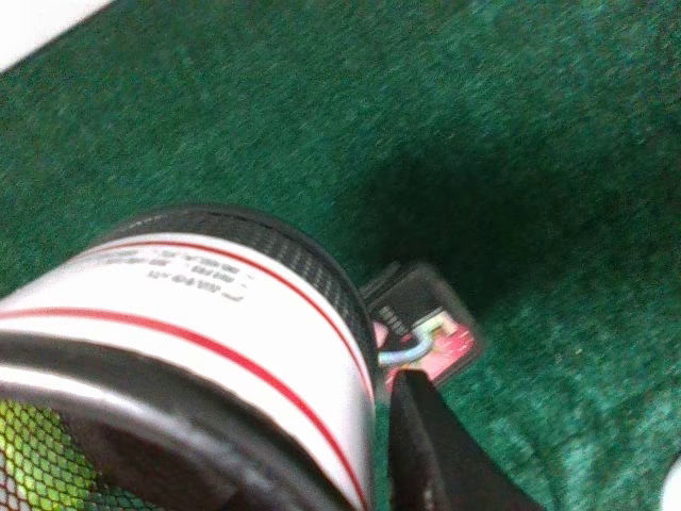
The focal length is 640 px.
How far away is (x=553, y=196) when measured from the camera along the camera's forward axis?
0.306m

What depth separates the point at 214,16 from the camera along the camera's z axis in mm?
303

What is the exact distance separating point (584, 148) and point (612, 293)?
0.070m

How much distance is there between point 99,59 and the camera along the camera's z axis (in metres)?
0.305

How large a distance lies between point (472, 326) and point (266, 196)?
0.127m

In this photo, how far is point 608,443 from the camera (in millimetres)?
313

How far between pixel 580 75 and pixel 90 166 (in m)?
0.234

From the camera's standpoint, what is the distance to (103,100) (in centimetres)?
30.7

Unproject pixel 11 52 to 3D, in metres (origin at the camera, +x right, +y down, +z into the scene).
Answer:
(-0.157, -0.096, 0.304)

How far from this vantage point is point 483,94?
0.995 ft

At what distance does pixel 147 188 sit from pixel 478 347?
17.4 centimetres

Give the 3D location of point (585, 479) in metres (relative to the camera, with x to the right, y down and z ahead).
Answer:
(0.115, 0.106, 0.314)

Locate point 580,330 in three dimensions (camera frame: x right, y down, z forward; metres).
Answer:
(0.111, 0.034, 0.310)

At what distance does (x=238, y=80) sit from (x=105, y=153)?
7.2 cm

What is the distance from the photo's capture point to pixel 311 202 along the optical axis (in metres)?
0.309

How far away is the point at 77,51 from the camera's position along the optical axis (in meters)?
0.305

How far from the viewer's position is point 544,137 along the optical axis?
30.4 centimetres

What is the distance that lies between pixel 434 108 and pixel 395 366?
0.134 meters
